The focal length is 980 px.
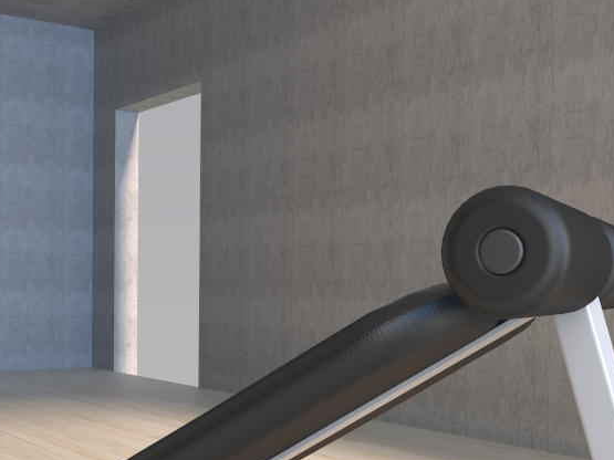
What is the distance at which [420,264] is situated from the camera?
4746 mm

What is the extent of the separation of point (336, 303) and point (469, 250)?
475cm

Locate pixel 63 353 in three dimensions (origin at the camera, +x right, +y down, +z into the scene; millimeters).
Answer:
(-1964, 1005, 8087)

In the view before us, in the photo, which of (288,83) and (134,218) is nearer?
(288,83)

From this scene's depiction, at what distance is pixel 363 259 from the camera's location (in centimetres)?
514

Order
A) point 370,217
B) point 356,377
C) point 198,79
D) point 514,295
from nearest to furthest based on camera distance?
point 514,295
point 356,377
point 370,217
point 198,79

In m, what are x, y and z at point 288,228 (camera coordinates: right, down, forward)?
(-0.11, -0.01, 5.77)

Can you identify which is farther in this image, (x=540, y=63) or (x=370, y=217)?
(x=370, y=217)

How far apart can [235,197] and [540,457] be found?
119 inches

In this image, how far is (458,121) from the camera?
4570 mm

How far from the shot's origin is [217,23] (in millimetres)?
6583

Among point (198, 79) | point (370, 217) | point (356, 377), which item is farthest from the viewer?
point (198, 79)

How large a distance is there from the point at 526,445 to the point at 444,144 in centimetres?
146

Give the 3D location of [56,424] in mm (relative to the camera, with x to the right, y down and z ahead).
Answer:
(-1216, 950, 4846)

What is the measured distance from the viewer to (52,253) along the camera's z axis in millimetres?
8082

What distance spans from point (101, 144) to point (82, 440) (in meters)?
4.22

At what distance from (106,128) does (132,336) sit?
1.67 meters

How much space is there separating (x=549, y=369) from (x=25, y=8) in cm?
538

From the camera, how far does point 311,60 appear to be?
5635 millimetres

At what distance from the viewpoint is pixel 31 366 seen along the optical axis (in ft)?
26.0

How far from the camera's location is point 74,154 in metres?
8.22

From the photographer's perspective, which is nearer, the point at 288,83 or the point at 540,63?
the point at 540,63

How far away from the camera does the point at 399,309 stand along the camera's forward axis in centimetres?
67
